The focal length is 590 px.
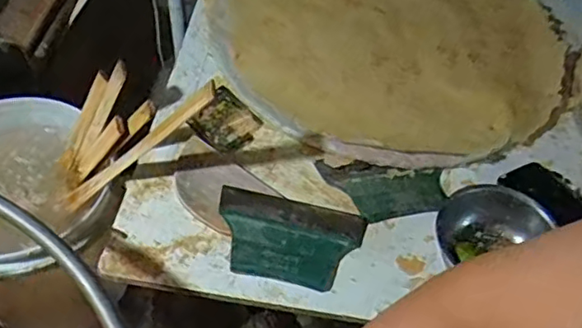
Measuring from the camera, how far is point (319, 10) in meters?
1.102

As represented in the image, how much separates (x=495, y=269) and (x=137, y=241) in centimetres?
53.4

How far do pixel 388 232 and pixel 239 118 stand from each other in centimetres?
29.3

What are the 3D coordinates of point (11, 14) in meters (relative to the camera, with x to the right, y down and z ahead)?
(-0.607, -0.325, 1.274)

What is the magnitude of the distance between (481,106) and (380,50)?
8.03 inches

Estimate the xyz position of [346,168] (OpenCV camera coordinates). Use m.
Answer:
(0.083, 0.007, 0.878)

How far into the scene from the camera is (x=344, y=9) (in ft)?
3.622

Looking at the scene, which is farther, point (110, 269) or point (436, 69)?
point (436, 69)

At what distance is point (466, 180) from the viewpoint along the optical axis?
897 mm

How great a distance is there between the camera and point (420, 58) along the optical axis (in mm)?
1022

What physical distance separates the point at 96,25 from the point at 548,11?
107.0 cm

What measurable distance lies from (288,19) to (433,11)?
0.877 feet

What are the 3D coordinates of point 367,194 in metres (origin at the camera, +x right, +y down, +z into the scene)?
(0.111, 0.045, 0.852)

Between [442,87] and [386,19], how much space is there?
7.31 inches

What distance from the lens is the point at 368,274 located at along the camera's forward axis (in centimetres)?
78.4

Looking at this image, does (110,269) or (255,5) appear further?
(255,5)

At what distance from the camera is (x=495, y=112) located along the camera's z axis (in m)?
0.950

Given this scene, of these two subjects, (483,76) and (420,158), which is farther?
(483,76)

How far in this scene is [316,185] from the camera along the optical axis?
2.832 feet

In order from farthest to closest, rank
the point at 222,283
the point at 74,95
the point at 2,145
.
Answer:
1. the point at 74,95
2. the point at 2,145
3. the point at 222,283

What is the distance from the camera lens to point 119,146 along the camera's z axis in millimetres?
837

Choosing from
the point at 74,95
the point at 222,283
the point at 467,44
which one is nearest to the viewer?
the point at 222,283

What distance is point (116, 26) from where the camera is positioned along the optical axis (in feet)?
5.022
